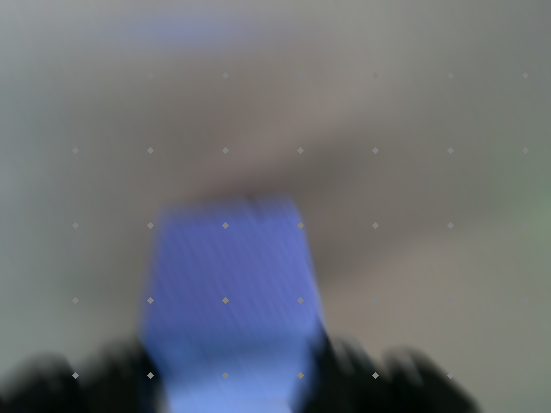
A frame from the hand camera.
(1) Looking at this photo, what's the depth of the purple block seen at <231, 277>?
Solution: around 129 millimetres
